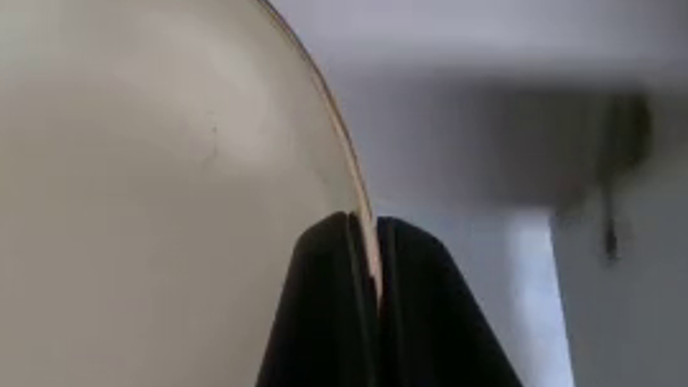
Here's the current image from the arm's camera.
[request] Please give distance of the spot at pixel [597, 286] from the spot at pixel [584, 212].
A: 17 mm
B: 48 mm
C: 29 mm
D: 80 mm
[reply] B: 48 mm
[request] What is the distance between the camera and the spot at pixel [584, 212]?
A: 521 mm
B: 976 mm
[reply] A: 521 mm
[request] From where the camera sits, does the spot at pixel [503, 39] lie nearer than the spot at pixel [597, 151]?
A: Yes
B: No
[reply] A: Yes
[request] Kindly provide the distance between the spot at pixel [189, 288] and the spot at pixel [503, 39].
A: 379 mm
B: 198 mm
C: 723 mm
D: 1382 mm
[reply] B: 198 mm
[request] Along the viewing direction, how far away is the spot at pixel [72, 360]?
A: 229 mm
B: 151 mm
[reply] B: 151 mm
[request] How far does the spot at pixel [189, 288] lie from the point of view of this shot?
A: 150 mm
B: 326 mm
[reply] A: 150 mm
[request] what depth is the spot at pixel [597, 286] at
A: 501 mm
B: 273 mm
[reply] A: 501 mm
